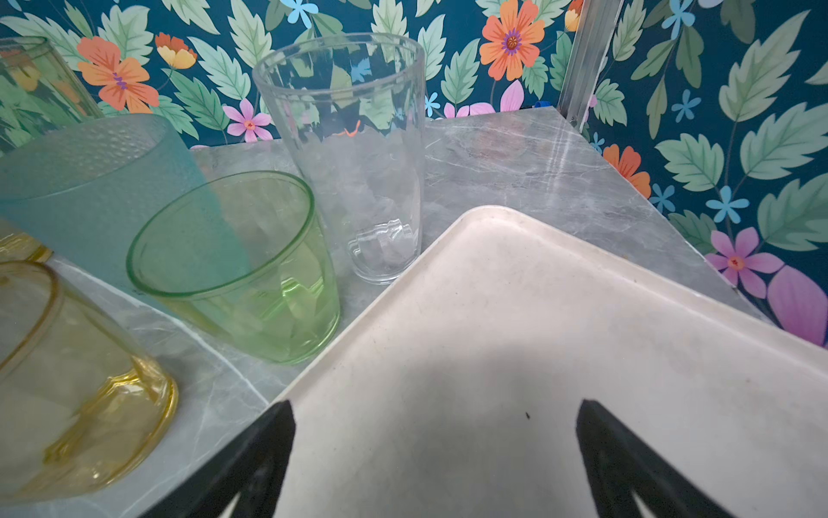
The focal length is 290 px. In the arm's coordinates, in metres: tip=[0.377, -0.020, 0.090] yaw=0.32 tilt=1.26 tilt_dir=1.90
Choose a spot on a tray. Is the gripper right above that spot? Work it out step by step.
Tray: at (522, 322)
Where the gripper would land: (438, 470)
Error right in the picture: about 0.061 m
Error up in the picture: about 0.079 m
Picture right, in the arm's axes = (cos(yaw), sin(yaw)) = (cos(0.32), sin(0.32)) = (0.949, 0.315)
Picture up, in the arm's axes = (-sin(yaw), cos(yaw)) = (-0.315, 0.949)
Move = error right * picture right + error up * picture up = 0.061 * (0.949, 0.315) + 0.079 * (-0.315, 0.949) = (0.033, 0.094) m
Target = tip + move = (0.377, -0.020) + (0.033, 0.094) = (0.410, 0.074) m
Distance to move = sqrt(0.033^2 + 0.094^2) = 0.100 m
Lined up (within 0.02 m)? 0.100 >= 0.02, so no
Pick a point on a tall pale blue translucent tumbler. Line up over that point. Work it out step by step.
Tall pale blue translucent tumbler: at (87, 182)
Where the gripper would land: (438, 470)
Error right in the picture: about -0.150 m
Error up in the picture: about 0.082 m
Picture right, in the arm's axes = (cos(yaw), sin(yaw)) = (cos(0.32), sin(0.32)) = (0.949, 0.315)
Picture up, in the arm's axes = (-sin(yaw), cos(yaw)) = (-0.315, 0.949)
Move = error right * picture right + error up * picture up = -0.150 * (0.949, 0.315) + 0.082 * (-0.315, 0.949) = (-0.168, 0.031) m
Target = tip + move = (0.377, -0.020) + (-0.168, 0.031) = (0.209, 0.011) m
Distance to move = sqrt((-0.168)^2 + 0.031^2) = 0.171 m
Lined up before the move (within 0.02 m)? 0.171 >= 0.02, so no
